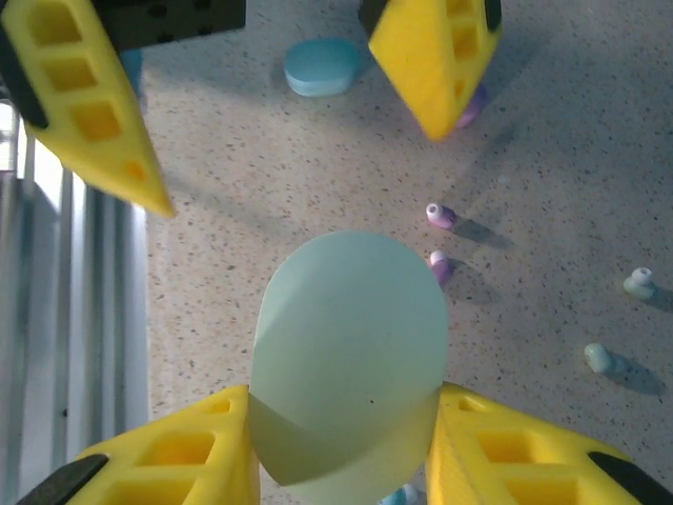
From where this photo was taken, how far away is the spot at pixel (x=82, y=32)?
10 cm
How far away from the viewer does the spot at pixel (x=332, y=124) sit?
34 cm
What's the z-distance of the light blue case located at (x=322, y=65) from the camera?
32 cm
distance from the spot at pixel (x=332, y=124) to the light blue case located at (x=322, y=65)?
5 cm
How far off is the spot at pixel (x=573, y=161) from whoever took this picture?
33 cm
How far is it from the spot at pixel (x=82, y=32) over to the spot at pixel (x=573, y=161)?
35 cm
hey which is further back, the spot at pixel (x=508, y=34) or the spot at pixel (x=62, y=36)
the spot at pixel (x=508, y=34)
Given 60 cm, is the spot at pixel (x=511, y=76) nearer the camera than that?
yes
